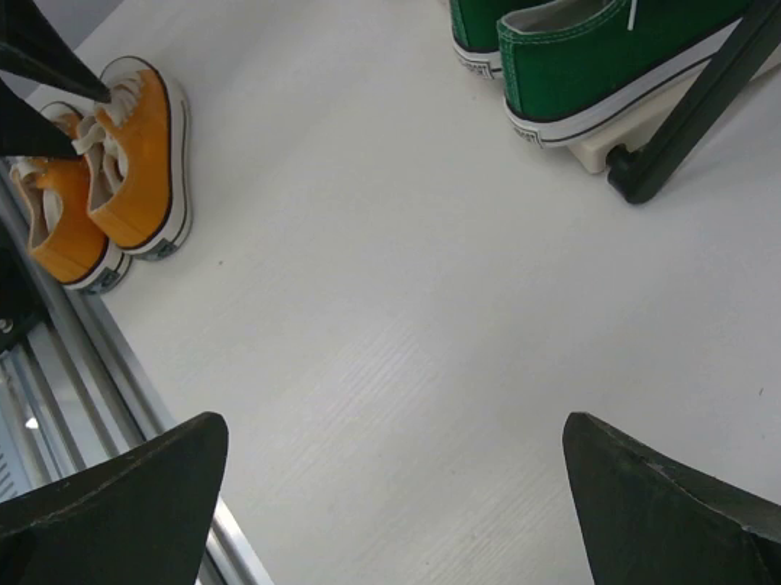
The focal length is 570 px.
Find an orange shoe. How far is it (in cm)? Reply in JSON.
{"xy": [67, 242], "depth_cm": 46.5}
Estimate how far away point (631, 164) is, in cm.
33.8
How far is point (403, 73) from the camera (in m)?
0.472
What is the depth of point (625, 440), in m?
0.122
